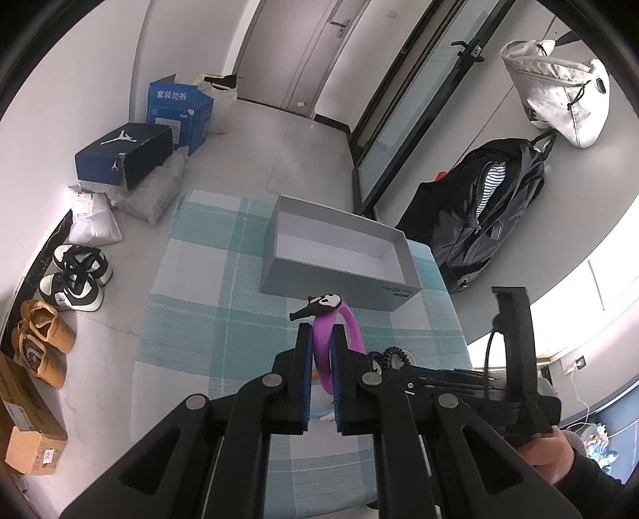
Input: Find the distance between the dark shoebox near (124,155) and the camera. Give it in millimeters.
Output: approx. 497 mm
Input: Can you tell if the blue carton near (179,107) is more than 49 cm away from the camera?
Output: yep
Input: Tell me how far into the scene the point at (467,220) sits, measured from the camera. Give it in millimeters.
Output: approx. 406 mm
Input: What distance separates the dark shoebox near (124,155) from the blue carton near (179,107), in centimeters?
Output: approx. 48.6 cm
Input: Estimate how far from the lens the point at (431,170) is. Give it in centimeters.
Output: approx. 78.4 cm
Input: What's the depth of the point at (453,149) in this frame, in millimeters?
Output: approx. 685 mm
